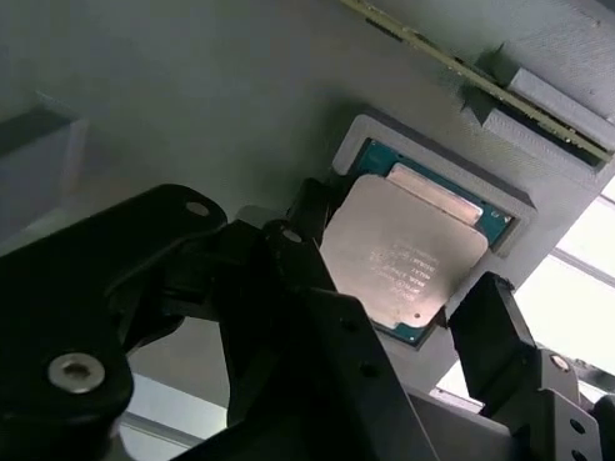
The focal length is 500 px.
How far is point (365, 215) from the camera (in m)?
0.137
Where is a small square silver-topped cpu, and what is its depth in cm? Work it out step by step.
Location: (396, 252)
Edges: (340, 207), (452, 295)
Size in the image = √((452 - 340)² + (295 - 207)²) = 142 px
Physical size ≈ 4.3 cm
Distance from the camera = focal length · physical size / size in the image = 500 · 4.3 / 142 = 15.1 cm
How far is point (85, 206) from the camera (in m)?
0.156
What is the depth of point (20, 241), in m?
0.162
